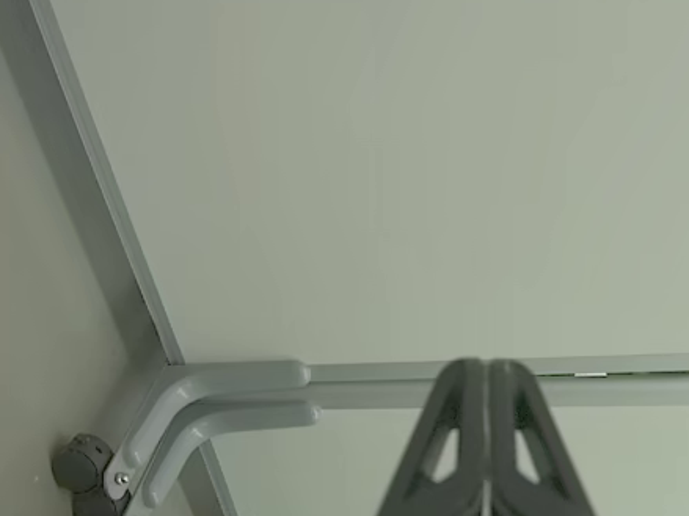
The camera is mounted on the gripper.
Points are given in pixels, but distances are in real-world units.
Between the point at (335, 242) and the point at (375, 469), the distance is 0.364m.
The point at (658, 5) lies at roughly 0.691m from the camera.
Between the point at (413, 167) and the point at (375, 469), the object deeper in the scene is the point at (375, 469).
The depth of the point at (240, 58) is 0.795m.
